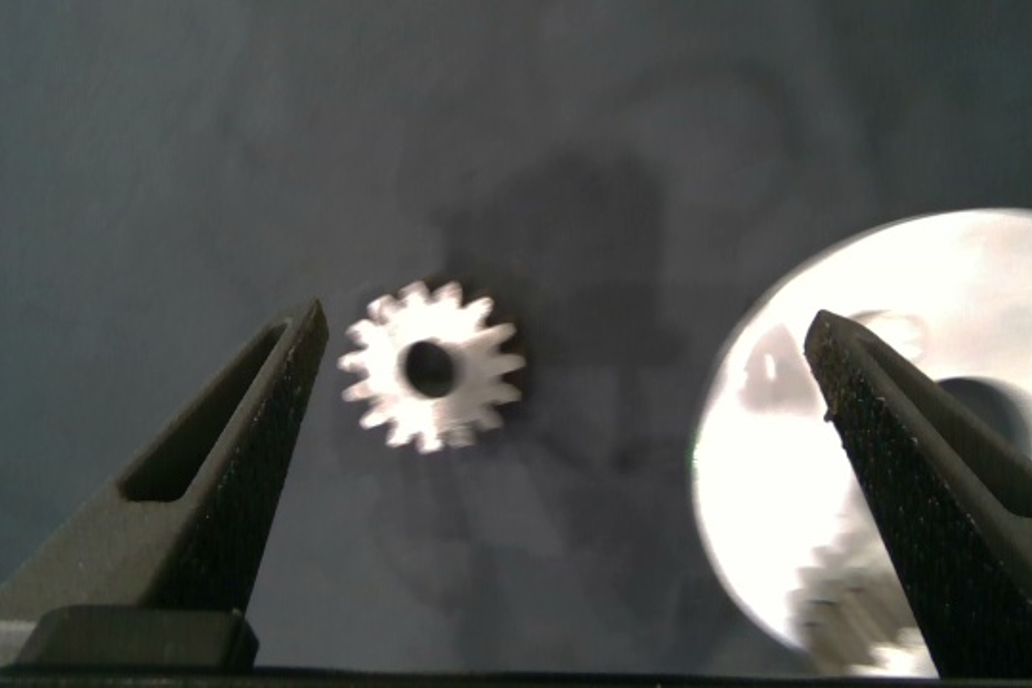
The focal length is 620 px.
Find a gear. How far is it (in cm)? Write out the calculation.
Position in the image: (411, 390)
Edges: (384, 296), (475, 433)
Apparent size = √((475 - 384)² + (433 - 296)²) = 164 px
True size ≈ 4.0 cm
Depth = focal length × true size / apparent size = 620 × 4.0 / 164 = 15.1 cm
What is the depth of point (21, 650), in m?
0.057
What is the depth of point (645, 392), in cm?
17.5
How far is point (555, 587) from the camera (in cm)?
18.8
